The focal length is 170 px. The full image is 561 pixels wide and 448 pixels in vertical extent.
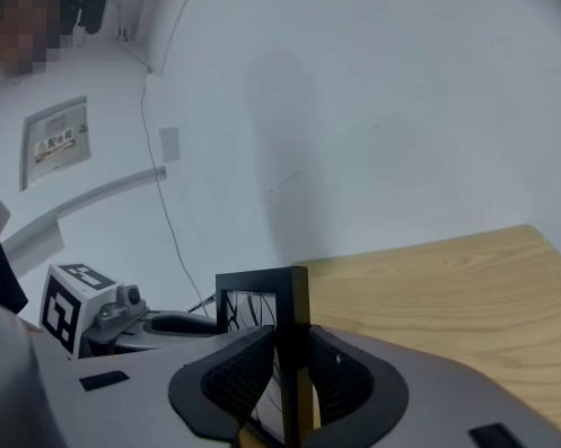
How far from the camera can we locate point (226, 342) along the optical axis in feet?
0.249

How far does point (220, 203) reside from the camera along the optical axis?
722mm

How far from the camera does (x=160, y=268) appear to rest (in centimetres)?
79.1

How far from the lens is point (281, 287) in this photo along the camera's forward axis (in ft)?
0.343

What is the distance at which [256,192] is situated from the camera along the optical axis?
1.824 feet

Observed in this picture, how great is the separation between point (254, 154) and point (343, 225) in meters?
0.336

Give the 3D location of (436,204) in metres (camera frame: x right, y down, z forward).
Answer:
(0.279, -0.042, 0.244)

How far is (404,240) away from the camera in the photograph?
305 mm

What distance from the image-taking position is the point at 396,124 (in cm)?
24.9

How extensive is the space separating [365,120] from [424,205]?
7.66 inches

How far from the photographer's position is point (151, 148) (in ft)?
2.656

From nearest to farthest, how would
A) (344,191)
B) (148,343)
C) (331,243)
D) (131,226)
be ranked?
1. (148,343)
2. (344,191)
3. (331,243)
4. (131,226)

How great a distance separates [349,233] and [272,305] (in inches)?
13.10

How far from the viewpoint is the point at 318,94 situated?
323mm

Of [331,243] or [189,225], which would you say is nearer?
[331,243]

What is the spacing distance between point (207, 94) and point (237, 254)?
2.217 ft

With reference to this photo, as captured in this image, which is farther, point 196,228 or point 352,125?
point 196,228

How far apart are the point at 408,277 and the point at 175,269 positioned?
1.007 m

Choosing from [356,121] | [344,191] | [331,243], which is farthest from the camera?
[331,243]

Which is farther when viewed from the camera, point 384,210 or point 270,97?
point 270,97

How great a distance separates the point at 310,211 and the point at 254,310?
1.169ft

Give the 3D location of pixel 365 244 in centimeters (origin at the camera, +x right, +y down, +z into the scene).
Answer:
(19.7, 4.4, 37.0)

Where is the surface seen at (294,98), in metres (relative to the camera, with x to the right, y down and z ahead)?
(0.031, -0.298, 0.364)
